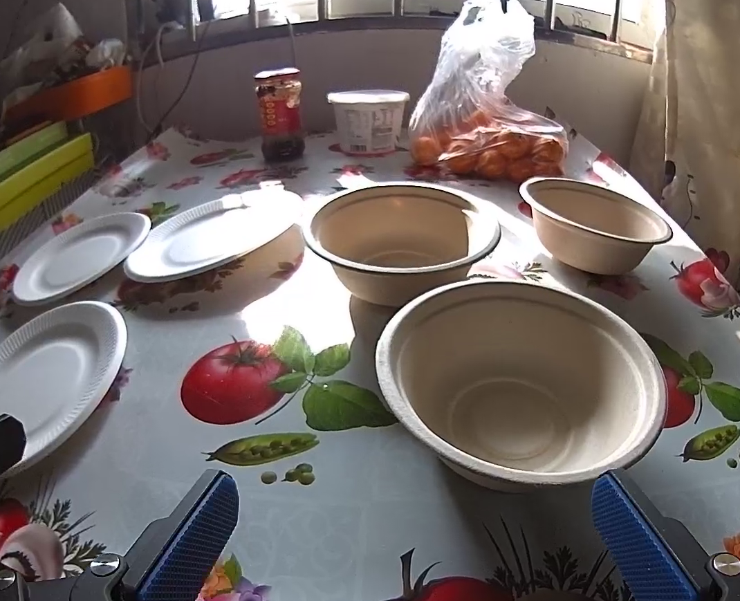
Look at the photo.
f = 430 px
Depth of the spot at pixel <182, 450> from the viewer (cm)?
19.6
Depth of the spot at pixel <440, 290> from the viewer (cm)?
21.8
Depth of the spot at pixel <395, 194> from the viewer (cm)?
33.2
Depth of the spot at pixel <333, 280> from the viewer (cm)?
31.7
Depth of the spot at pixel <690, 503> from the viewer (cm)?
14.4
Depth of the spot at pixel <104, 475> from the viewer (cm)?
18.1
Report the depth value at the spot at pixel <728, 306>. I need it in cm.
26.3
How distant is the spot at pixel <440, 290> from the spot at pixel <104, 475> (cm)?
20.7
